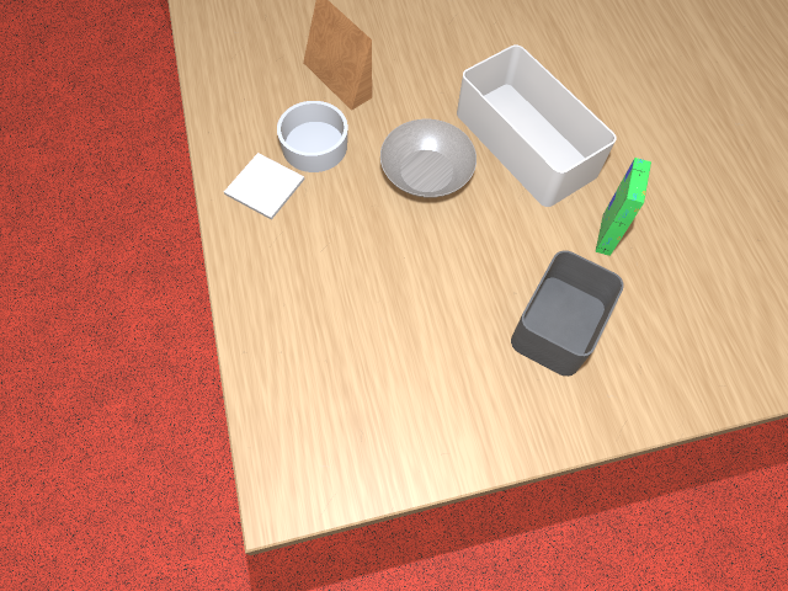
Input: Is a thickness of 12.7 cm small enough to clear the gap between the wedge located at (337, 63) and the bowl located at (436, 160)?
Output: no
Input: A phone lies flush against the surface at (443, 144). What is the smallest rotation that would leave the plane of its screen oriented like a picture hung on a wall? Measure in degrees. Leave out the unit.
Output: 48
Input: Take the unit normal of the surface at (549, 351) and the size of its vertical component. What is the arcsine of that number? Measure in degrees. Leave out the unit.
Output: 0
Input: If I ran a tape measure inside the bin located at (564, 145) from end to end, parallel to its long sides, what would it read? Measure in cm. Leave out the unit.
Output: 17.3
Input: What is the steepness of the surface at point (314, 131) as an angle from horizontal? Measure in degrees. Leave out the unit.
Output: 0
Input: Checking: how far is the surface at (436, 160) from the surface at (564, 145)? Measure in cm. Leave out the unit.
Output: 16.0
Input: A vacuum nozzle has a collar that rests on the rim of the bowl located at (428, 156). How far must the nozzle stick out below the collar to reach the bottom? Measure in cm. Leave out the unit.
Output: 2.7
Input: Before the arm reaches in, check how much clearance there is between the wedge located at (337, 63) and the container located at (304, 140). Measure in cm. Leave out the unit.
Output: 3.2
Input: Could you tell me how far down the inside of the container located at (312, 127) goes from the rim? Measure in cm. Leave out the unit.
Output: 3.0
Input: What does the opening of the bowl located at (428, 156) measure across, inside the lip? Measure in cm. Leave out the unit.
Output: 10.9
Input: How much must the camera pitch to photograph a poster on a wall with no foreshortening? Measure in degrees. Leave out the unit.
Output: 64
